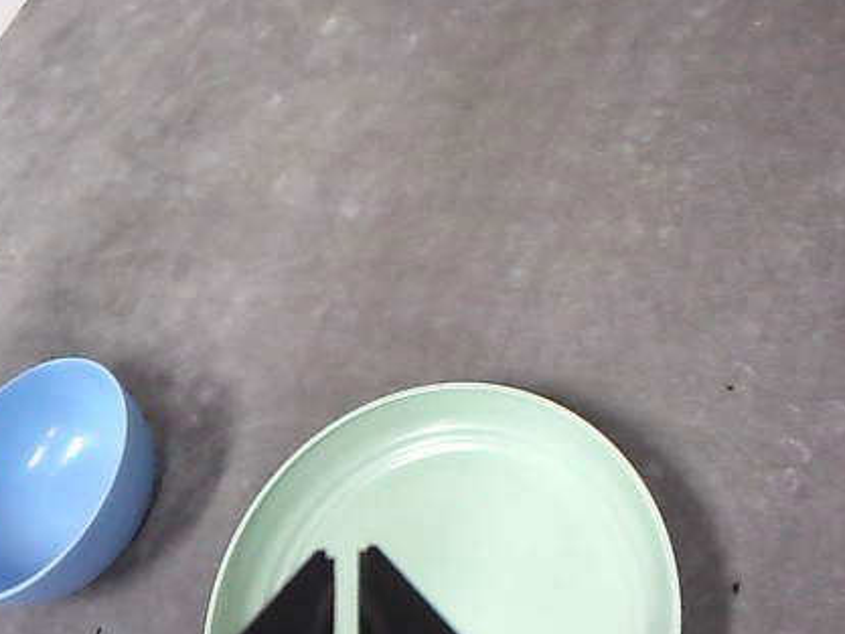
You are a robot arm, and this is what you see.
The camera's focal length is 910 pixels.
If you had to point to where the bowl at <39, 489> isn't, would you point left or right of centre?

right

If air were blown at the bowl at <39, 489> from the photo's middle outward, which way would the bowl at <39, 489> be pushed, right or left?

left

